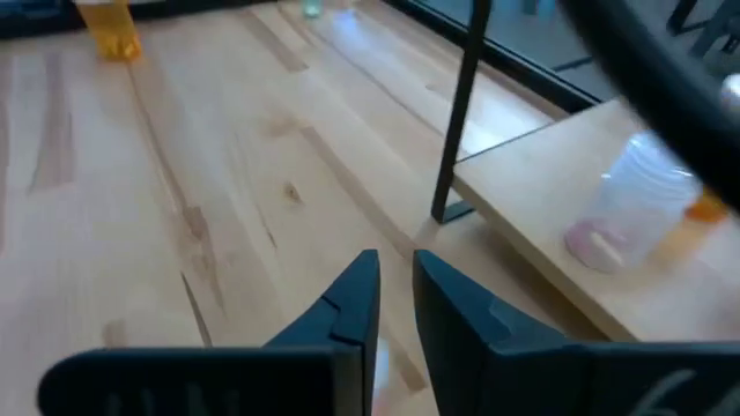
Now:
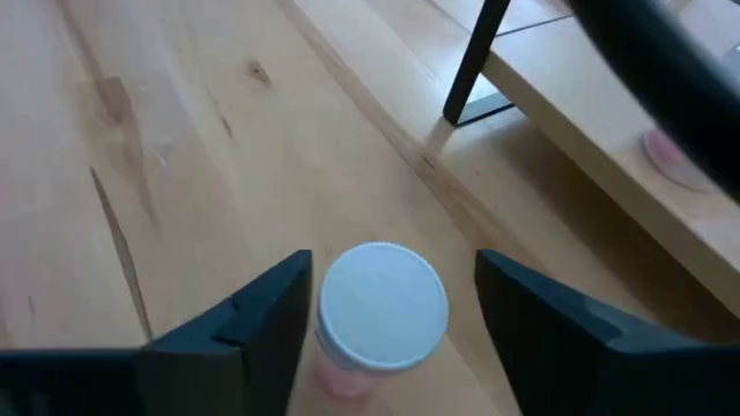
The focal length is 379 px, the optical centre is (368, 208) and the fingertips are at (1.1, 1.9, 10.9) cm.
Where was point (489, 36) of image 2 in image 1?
[451, 163]
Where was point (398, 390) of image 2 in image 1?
out of view
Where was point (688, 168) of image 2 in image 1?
[595, 257]
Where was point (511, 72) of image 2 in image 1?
[467, 186]
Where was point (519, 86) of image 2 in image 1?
[473, 196]
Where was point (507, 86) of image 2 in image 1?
[466, 196]
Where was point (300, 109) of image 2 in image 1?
[322, 220]
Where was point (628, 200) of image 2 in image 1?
[557, 281]
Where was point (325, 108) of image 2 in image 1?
[341, 217]
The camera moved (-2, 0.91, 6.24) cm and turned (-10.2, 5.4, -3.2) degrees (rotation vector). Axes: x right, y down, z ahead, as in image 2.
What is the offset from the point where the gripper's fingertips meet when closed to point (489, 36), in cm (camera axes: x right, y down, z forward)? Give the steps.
Same point in image 1: (451, 163)
Lens distortion: small
With the camera's turn undone = (451, 163) rotated by (10.2, -5.4, 3.2) degrees = (421, 98)
Disparity in x = 421 - 489 = -68 px
Pixels from centre = 421 - 368 = 53 px
Depth = (focal length * move right - pixels from centre * move ahead) / disparity = (379 * (-2) - 53 * 6.24) / (-68) = (-758 - 330.72) / (-68) = -1088.72 / (-68) = 16.0 cm
Right of the camera = (x - centre x) * depth / focal length = (489 - 368) * 16.0 / 379 = 5.1 cm
Down from the camera = (y - centre y) * depth / focal length = (36 - 208) * 16.0 / 379 = -7.3 cm
From the fingertips = (right, down, depth) - fingertips = (5.1, -7.3, 16.0) - (1.1, 1.9, 10.9) = (4.0, -9.2, 5.1) cm
Would the fingertips close on that exact spot? no
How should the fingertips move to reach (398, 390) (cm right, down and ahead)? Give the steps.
Same point in image 1: out of view, so can't triangulate
Estimated depth ≈ 12.3 cm
Right of the camera = (x - centre x) * depth / focal length = (398 - 368) * 12.3 / 379 = 1.0 cm
Down from the camera = (y - centre y) * depth / focal length = (390 - 208) * 12.3 / 379 = 5.9 cm
From the fingertips = (right, down, depth) - fingertips = (1.0, 5.9, 12.3) - (1.1, 1.9, 10.9) = (-0.1, 4.0, 1.4) cm
Would the fingertips close on that exact spot? no
